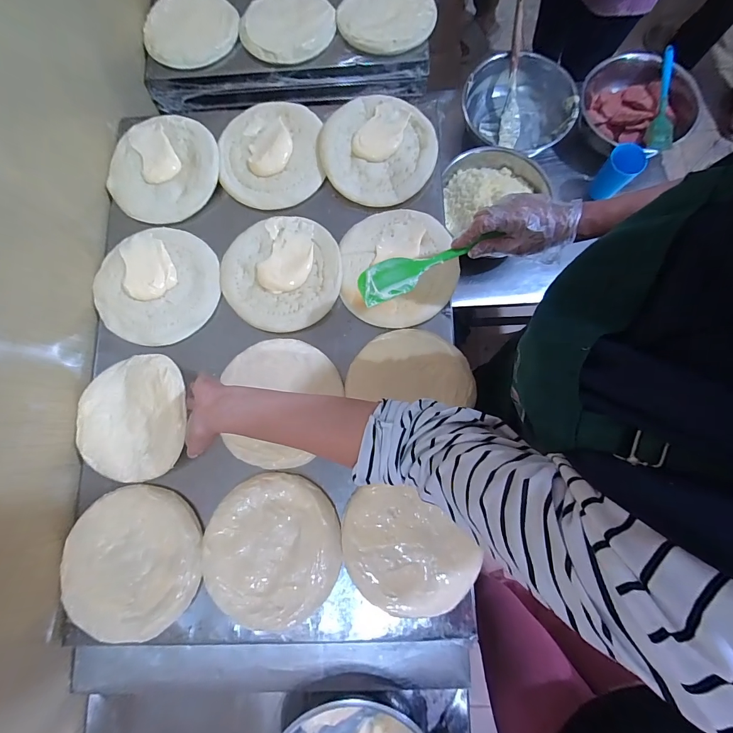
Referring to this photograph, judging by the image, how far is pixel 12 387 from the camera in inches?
18.58

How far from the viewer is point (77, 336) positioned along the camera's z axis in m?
0.586

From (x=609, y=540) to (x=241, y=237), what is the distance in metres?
0.649

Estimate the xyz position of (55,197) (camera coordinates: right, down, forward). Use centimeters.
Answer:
(-48.1, -26.2, 55.4)

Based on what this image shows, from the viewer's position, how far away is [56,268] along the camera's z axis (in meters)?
0.553

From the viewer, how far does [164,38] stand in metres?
0.754

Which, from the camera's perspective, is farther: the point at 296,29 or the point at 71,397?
the point at 296,29

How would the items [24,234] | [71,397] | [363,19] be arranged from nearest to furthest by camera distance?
[24,234] → [71,397] → [363,19]

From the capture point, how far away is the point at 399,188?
0.632 metres

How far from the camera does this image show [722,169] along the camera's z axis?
235mm

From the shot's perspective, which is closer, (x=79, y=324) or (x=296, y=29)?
(x=79, y=324)

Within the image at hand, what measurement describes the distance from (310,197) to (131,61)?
51.9 centimetres

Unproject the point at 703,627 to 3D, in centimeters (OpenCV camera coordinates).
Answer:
(14.3, 11.1, 15.2)

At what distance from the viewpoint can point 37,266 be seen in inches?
20.57

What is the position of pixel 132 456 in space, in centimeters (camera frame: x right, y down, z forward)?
(-35.2, 13.6, 53.9)

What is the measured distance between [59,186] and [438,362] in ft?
2.159

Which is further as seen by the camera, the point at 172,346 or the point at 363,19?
the point at 363,19

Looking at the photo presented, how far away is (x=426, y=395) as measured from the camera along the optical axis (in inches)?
22.19

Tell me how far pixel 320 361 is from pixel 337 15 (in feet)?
2.491

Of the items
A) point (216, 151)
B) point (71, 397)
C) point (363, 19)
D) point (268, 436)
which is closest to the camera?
point (268, 436)

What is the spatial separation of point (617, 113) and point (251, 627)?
4.213 ft

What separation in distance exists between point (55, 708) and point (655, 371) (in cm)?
86.9

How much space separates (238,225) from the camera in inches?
25.32
